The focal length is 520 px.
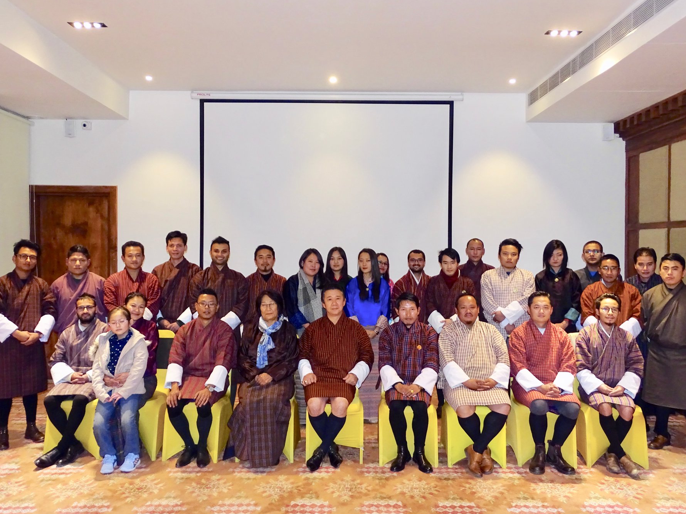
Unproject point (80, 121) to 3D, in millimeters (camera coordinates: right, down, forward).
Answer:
(-2746, -1423, 5441)

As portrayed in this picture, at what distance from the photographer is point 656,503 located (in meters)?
2.83

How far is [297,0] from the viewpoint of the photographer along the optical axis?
3.36 metres

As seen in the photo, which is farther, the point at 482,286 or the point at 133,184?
the point at 133,184

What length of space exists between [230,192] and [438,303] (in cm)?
256

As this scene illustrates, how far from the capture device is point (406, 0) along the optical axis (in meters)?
3.36

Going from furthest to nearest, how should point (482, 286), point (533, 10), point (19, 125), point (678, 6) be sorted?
point (19, 125)
point (482, 286)
point (533, 10)
point (678, 6)

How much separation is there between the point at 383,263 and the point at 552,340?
173cm

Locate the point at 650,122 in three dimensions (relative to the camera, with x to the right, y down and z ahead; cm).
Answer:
(290, -127, 490)

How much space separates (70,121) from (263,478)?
4.28 m

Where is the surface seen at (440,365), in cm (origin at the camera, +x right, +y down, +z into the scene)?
(66, 73, 351)

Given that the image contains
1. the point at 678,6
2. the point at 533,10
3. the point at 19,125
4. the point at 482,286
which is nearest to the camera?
the point at 678,6

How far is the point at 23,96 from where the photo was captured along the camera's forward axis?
15.1 feet

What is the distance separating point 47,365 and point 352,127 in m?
3.74

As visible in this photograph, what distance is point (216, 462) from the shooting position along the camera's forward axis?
334 cm

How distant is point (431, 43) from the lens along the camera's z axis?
408 centimetres

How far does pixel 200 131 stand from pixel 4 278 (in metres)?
2.45

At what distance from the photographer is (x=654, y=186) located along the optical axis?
5.04 m

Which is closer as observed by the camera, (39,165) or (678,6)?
(678,6)

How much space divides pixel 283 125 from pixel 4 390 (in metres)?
3.41

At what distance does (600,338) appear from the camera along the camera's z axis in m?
3.39

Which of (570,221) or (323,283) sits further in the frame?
(570,221)

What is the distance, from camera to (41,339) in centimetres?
373
